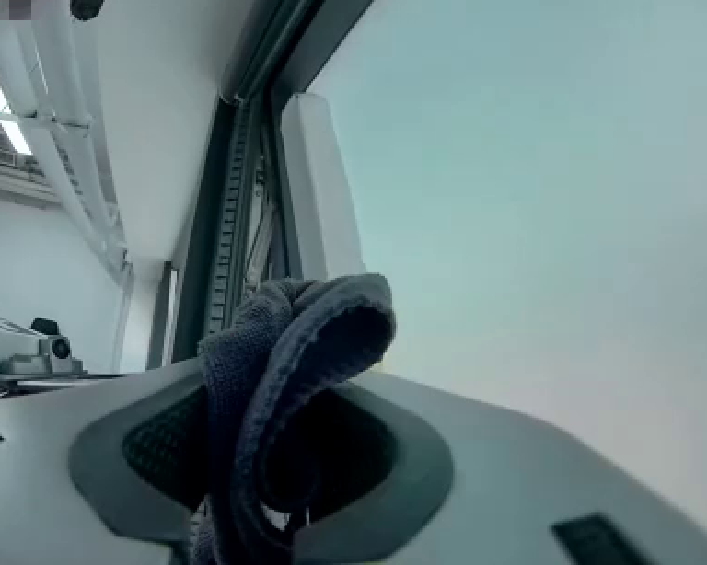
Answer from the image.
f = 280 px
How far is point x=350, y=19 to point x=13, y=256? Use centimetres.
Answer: 419.0 cm.
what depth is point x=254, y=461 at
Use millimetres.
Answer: 83 mm.
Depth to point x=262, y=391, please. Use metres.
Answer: 0.081 m.
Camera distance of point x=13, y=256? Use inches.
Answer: 68.6 in.
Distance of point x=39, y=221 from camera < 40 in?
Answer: No.
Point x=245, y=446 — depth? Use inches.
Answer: 3.2 in.
